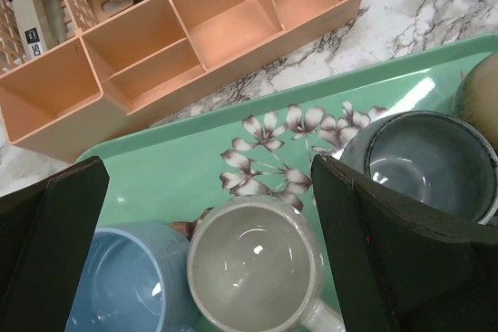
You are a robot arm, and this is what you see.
| lateral correction for the cream cup @ (x=253, y=266) | Right. |
| finger-to-green floral tray @ (x=203, y=142) gap | 18.7 cm. |
| the cream cup @ (x=253, y=266) depth along approach from the jaw tips | 1.3 cm. |
